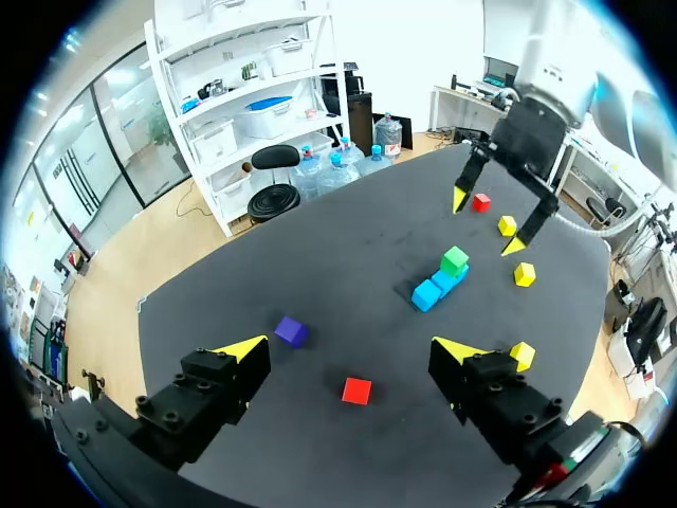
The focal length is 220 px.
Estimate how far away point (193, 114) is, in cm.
81.9
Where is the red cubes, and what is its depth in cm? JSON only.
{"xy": [358, 392], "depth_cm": 22.4}
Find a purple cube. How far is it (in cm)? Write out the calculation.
Location: (291, 331)
Endpoints: (278, 322), (305, 340)
Span in the image = sqrt((305 - 278)^2 + (340 - 322)^2) = 32 px
True span ≈ 4.4 cm
Distance from the camera = focal length * true span / span in the image = 220 * 4.4 / 32 = 30.3 cm
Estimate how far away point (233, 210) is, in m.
1.411
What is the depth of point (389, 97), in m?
1.921
